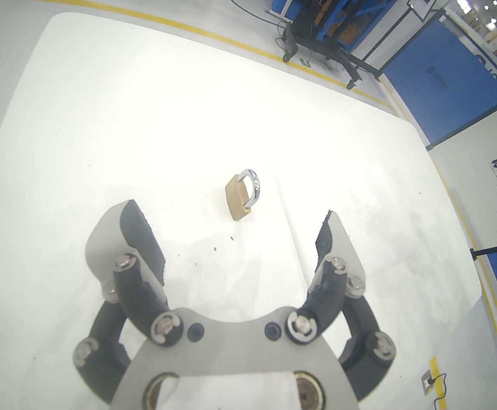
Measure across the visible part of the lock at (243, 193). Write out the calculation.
True size ≈ 4.1 cm
Endpoints: (237, 174), (249, 212)
Size in pixels = √((249 - 237)² + (212 - 174)²) = 40 px
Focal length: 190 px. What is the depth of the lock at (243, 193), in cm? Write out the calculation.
Depth = focal length × true size / size in pixels = 190 × 4.1 / 40 = 19.5 cm
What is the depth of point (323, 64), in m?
2.255
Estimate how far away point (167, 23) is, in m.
1.368
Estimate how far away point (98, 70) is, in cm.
21.1
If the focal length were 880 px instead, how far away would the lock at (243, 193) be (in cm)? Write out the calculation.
Depth = focal length × true size / size in pixels = 880 × 4.1 / 40 = 90.2 cm
